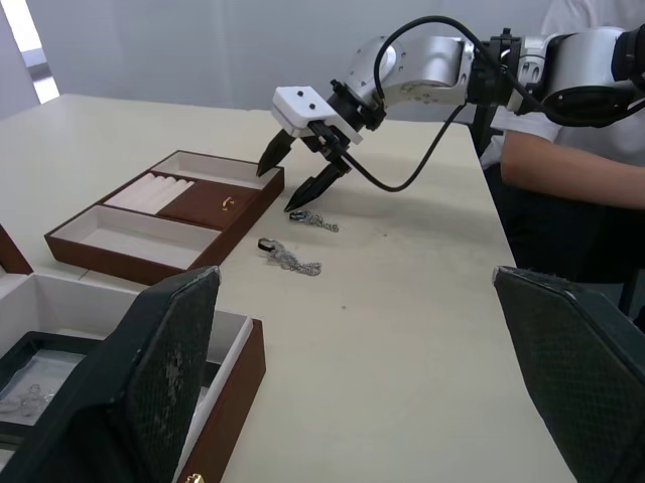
Input: Where along the depth axis is point (187, 395), counting from the camera?
(a) 3.8 cm
(b) 7.7 cm
Output: b
Input: Work out how far point (196, 176) is from the camera's viewpoint.
(a) 50.5 cm
(b) 102.1 cm
Output: a
Input: How far does point (552, 406) lie from the point of view of this shot?
(a) 7.7 cm
(b) 4.9 cm
(c) 12.0 cm
Output: a
